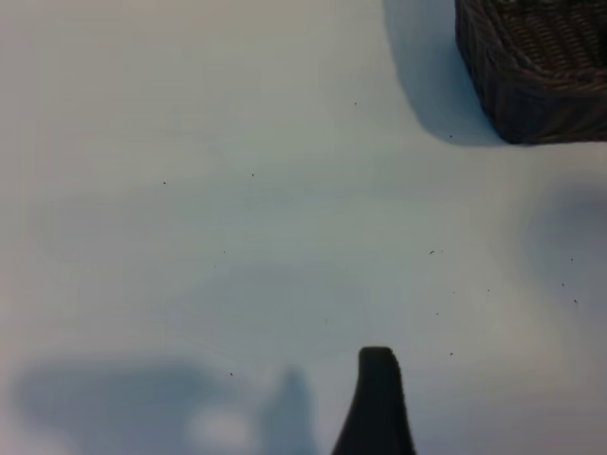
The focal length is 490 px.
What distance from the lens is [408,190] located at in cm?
37.2

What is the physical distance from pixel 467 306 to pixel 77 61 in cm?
37.3

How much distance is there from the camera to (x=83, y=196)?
357 millimetres

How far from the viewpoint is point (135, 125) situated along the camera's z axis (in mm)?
392

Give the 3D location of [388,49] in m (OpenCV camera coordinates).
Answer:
(0.072, -0.150, 0.447)

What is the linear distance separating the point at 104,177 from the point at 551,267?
0.328 metres

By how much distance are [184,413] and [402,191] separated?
0.699 ft

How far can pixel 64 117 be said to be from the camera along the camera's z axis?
1.288 ft

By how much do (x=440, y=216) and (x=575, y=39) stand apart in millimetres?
222

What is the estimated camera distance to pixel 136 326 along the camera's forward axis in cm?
31.3

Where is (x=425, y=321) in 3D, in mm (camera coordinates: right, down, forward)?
(76, 70, 321)

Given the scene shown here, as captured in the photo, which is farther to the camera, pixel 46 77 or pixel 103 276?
pixel 46 77

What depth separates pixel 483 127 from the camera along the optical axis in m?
0.405

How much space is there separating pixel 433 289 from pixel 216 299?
0.146m

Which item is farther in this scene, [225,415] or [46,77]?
[46,77]

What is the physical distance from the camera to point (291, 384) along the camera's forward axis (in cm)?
29.9

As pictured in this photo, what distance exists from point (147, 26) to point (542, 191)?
36.7 cm

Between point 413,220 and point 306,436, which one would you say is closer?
point 306,436

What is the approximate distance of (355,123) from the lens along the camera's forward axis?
0.402 m

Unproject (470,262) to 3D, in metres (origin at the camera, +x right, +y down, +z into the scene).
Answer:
(0.113, 0.033, 0.344)

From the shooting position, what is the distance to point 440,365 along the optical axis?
12.10 inches
